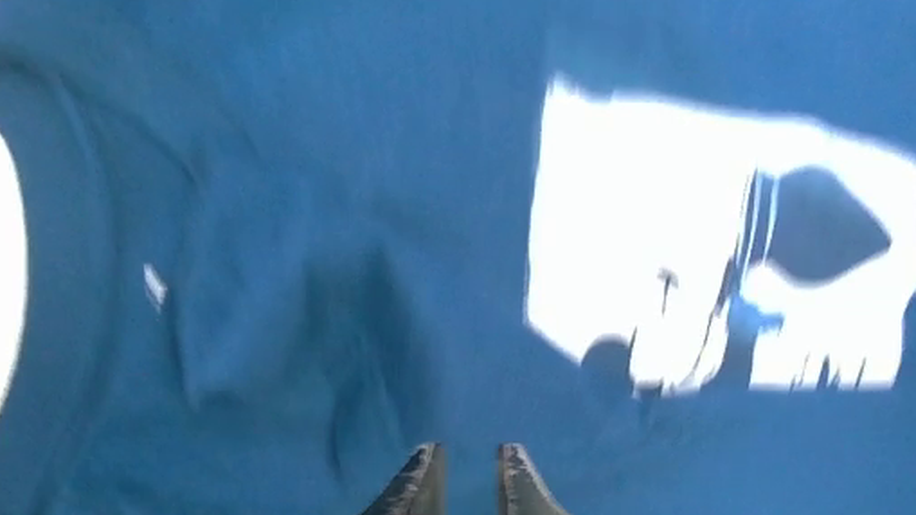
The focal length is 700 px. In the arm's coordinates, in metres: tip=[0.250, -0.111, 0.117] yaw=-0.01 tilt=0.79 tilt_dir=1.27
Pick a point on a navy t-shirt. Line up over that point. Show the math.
Navy t-shirt: pixel (668, 197)
Where the gripper would land: (399, 378)
Gap right in the picture ≈ 0.107 m
Gap up in the picture ≈ 0.068 m
Picture right, in the arm's axes = (cos(yaw), sin(yaw)) = (cos(-0.01), sin(-0.01)) = (1.000, -0.010)
Picture up, in the arm's axes = (-sin(yaw), cos(yaw)) = (0.010, 1.000)
Move = gap right × picture right + gap up × picture up = 0.107 × (1.000, -0.010) + 0.068 × (0.010, 1.000) = (0.108, 0.067) m
New position = tip + move = (0.250, -0.111) + (0.108, 0.067) = (0.358, -0.044) m
Length of the move = √(0.108² + 0.067²) = 0.127 m
Lined up to begin with (within 0.02 m)? 0.127 ≥ 0.02, so no
